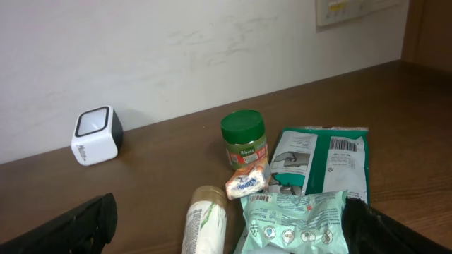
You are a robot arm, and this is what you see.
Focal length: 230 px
alignment offset from the gripper axis to the green packet near [294, 222] ... right 7.0 cm, down 11.3 cm
the green-lidded jar depth estimate ... 34.0 cm
lateral correction for the green-lidded jar ... right
fingertips to the green packet near [294, 222] along approach axis ... 9.8 cm
